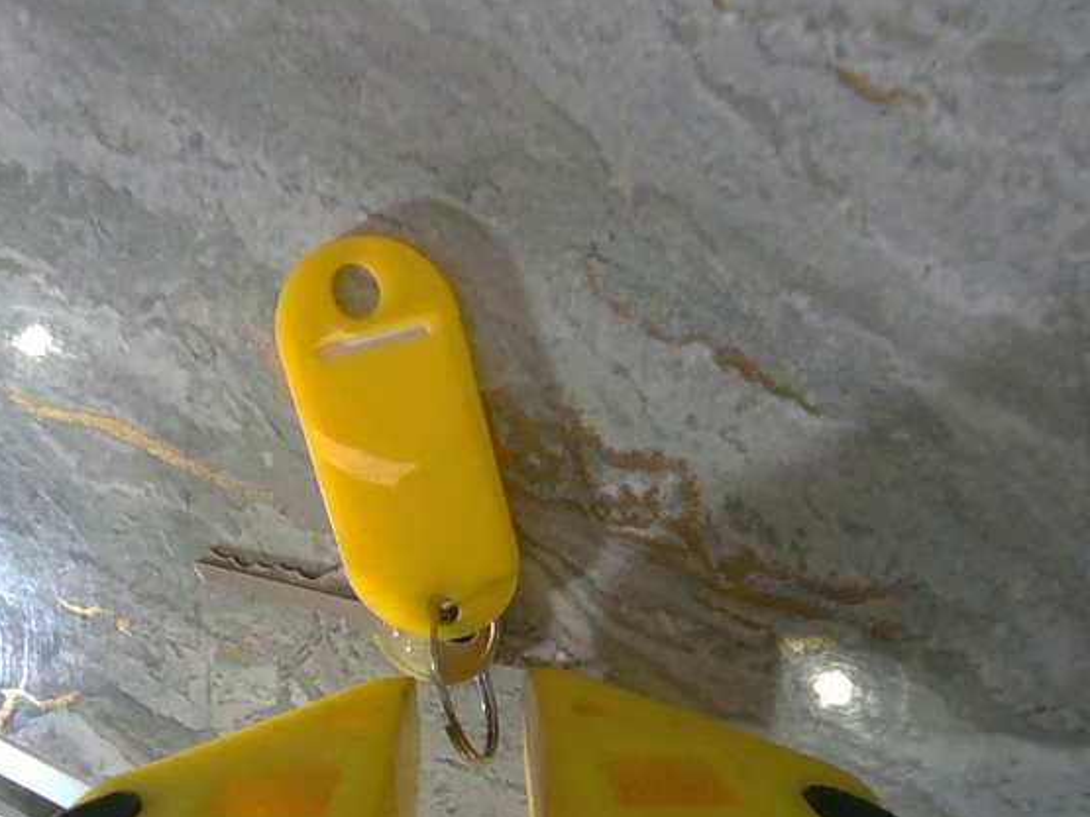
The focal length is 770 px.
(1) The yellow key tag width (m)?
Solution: 0.021 m
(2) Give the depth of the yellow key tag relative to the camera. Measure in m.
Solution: 0.086 m
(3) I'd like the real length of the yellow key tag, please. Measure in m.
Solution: 0.048 m
